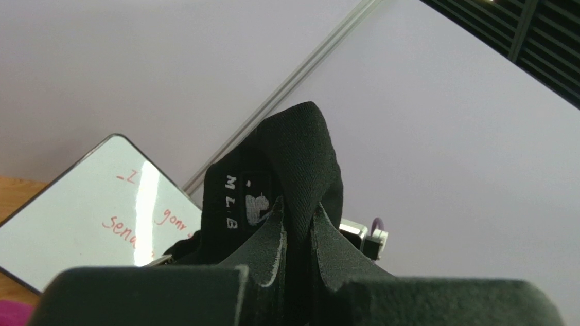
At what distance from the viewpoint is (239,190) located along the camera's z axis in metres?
0.157

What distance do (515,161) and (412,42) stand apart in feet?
1.292

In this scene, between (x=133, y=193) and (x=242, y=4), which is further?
(x=242, y=4)

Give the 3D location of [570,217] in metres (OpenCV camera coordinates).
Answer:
(0.589, 0.114, 0.672)

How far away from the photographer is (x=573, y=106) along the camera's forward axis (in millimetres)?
702

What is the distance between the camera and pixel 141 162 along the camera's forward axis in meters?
0.696

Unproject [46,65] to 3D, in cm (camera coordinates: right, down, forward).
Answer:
(-41.1, -16.4, 57.2)

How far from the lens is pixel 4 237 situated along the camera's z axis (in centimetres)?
50.3

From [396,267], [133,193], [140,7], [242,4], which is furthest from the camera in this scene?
[396,267]

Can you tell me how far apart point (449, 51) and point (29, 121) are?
930 millimetres

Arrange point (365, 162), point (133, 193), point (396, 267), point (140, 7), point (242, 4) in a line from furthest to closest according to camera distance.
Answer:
point (365, 162)
point (396, 267)
point (242, 4)
point (133, 193)
point (140, 7)

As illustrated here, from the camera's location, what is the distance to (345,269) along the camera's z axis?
76 mm

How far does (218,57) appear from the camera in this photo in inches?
30.77

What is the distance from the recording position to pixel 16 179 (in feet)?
2.263

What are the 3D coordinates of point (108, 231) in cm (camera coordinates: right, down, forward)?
(-32.7, 12.3, 61.0)

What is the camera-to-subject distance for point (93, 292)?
3.3cm

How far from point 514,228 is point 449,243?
5.52 inches

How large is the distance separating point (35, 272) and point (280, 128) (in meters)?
0.568

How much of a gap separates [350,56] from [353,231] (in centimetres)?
72.0

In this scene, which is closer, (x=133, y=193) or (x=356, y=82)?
(x=133, y=193)

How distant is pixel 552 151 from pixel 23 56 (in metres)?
1.022

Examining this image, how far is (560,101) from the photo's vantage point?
0.713 metres
